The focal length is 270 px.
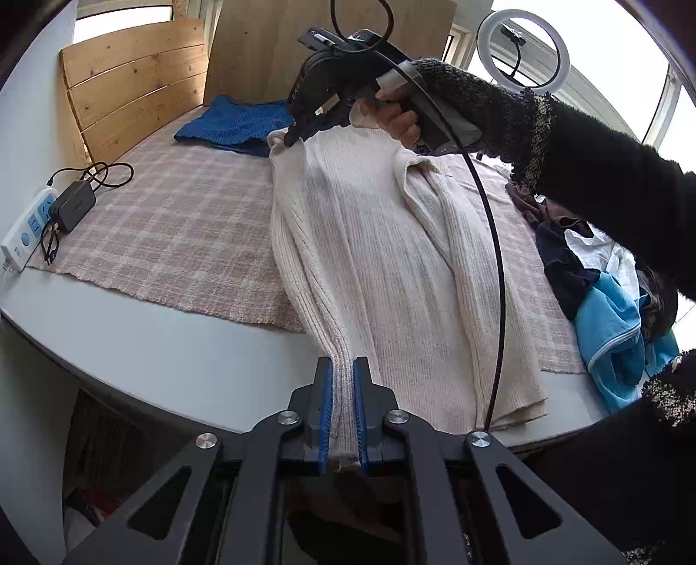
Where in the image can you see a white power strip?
(26, 235)

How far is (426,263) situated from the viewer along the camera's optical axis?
26.1 centimetres

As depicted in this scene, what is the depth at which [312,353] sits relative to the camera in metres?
0.192

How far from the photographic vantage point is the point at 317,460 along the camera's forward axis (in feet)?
0.211

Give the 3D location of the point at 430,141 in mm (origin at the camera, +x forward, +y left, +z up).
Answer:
(199, -75, 132)

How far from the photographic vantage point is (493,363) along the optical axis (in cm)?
19.4

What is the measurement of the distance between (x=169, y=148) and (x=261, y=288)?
34.7cm

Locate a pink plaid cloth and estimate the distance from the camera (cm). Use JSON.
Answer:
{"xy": [174, 226], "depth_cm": 23.5}

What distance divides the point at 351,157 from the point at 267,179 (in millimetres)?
137

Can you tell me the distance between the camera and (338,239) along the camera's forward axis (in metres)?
0.253

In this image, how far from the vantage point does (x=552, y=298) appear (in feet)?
0.962

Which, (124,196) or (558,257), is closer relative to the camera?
(124,196)

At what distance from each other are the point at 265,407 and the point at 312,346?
0.190ft

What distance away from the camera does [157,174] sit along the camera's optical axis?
0.283m

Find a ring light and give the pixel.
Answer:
(522, 48)

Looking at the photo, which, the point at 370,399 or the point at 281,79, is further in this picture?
the point at 281,79

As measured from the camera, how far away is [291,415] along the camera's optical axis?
0.079 m

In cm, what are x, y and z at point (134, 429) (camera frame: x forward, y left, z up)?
(12.5, 14.5, -9.5)

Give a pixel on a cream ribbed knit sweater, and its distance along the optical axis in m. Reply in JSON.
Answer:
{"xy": [379, 261], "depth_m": 0.250}

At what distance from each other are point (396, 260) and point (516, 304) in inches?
4.98

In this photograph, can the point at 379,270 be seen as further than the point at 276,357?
Yes
